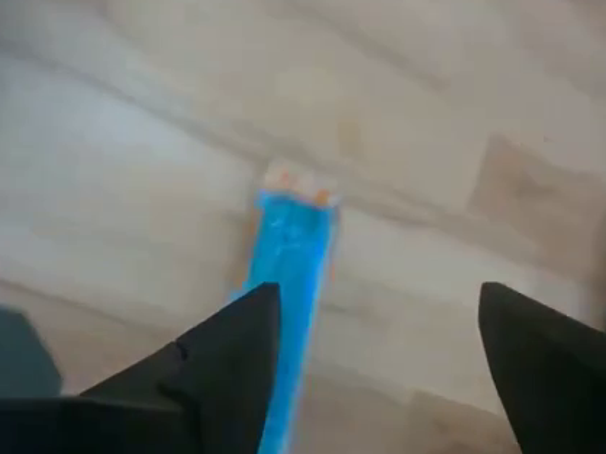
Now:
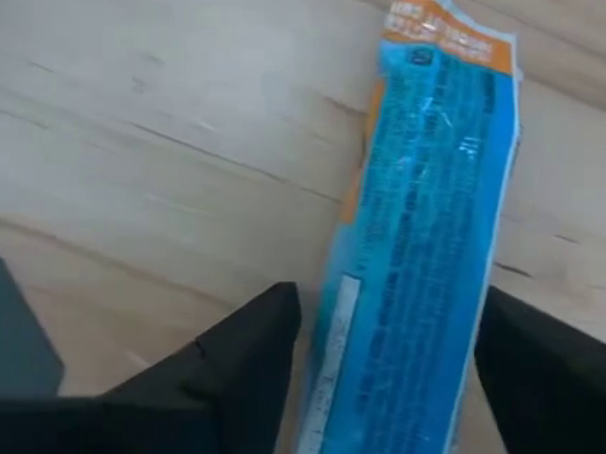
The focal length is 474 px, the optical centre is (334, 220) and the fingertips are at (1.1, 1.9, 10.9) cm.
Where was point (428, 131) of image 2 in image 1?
[286, 239]
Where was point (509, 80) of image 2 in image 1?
[326, 211]
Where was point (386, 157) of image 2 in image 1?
[262, 253]
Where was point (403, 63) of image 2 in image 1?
[272, 203]
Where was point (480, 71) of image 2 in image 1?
[312, 207]
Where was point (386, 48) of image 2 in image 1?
[263, 194]
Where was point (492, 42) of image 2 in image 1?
[312, 189]
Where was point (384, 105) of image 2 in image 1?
[262, 225]
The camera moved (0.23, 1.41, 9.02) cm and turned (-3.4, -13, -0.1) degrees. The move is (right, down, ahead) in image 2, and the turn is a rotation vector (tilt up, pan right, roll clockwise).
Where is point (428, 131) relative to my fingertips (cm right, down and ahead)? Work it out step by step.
In image 1: (286, 239)
Lens distortion: small
Corrected for the turn = (286, 239) rotated by (3.4, 13, 0.1) degrees = (394, 211)
Disparity in y = 211 - 131 = 80 px
Pixels from centre = 211 - 220 = -9 px
Depth = (focal length · move down - pixels from centre · move ahead) / disparity = (474 · 1.41 - (-9) · 9.02) / 80 = (668.34 - (-81.18)) / 80 = 749.52 / 80 = 9.4 cm
Right of the camera = (x - centre x) · depth / focal length = (428 - 334) · 9.4 / 474 = 1.9 cm
Down from the camera = (y - centre y) · depth / focal length = (131 - 220) · 9.4 / 474 = -1.8 cm
From the fingertips = (right, down, depth) - fingertips = (1.9, -1.8, 9.4) - (1.1, 1.9, 10.9) = (0.8, -3.7, -1.5) cm
Is that point where the fingertips would close? no
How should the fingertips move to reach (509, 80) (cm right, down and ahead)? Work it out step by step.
In image 1: (326, 211)
Lens distortion: small
Corrected for the turn = (326, 211) rotated by (3.4, 13, 0.1) degrees = (435, 182)
Disparity in y = 182 - 80 = 102 px
Pixels from centre = 182 - 220 = -38 px
Depth = (focal length · move down - pixels from centre · move ahead) / disparity = (474 · 1.41 - (-38) · 9.02) / 102 = (668.34 - (-342.76)) / 102 = 1011.1 / 102 = 9.9 cm
Right of the camera = (x - centre x) · depth / focal length = (509 - 334) · 9.9 / 474 = 3.7 cm
Down from the camera = (y - centre y) · depth / focal length = (80 - 220) · 9.9 / 474 = -2.9 cm
From the fingertips = (right, down, depth) - fingertips = (3.7, -2.9, 9.9) - (1.1, 1.9, 10.9) = (2.6, -4.8, -1.0) cm
Is that point where the fingertips would close? no
